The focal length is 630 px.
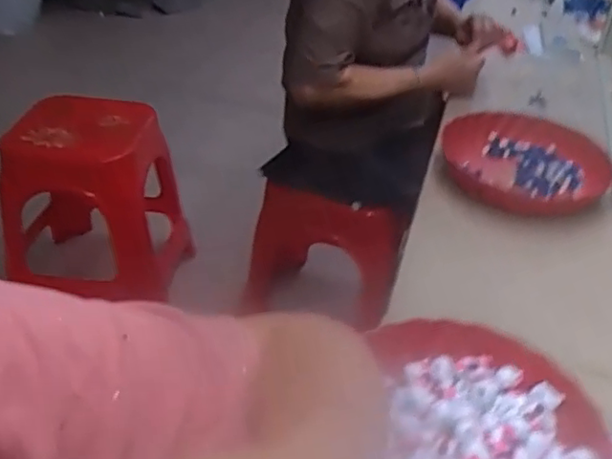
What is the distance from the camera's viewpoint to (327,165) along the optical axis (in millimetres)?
1289

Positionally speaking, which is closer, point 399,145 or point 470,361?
point 470,361

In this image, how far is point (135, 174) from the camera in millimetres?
1602

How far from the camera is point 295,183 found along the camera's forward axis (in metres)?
1.294

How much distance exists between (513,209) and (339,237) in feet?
1.534

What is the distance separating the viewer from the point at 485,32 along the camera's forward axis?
43.82 inches

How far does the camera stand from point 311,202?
1.272 meters

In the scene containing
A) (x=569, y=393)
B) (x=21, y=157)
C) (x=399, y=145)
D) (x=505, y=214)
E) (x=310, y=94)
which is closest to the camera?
(x=569, y=393)

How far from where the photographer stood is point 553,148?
95.8 centimetres

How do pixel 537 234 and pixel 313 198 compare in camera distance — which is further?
pixel 313 198

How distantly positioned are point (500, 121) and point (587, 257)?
0.249m

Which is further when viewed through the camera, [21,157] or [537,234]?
[21,157]

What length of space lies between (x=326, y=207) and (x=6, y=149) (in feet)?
2.358

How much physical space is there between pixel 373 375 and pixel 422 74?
65.6 cm

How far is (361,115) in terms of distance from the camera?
3.859 ft

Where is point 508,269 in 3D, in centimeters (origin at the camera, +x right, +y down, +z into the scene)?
(30.6, 6.0, 93.6)

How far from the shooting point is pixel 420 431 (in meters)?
0.543

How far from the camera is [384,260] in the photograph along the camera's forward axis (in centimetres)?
127.8

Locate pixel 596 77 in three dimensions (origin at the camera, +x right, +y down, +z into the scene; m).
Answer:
(0.597, -0.312, 1.265)

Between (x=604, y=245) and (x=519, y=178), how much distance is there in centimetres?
15.2

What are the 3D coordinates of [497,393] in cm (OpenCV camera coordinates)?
(17.3, 14.8, 56.0)

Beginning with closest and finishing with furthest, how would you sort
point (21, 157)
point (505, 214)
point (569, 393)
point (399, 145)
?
point (569, 393)
point (505, 214)
point (399, 145)
point (21, 157)

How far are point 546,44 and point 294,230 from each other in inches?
26.98
